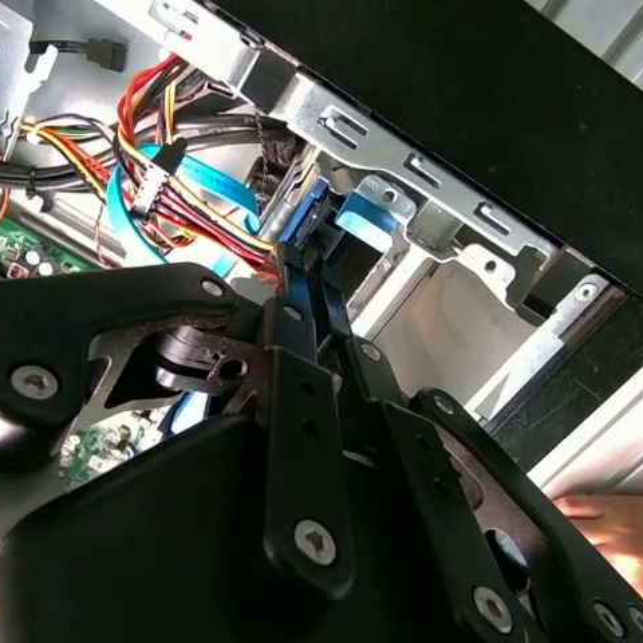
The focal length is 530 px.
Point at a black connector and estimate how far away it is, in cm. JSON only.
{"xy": [109, 54], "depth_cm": 27.4}
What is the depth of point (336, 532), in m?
0.068
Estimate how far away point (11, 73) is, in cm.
23.2
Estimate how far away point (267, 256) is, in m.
0.164
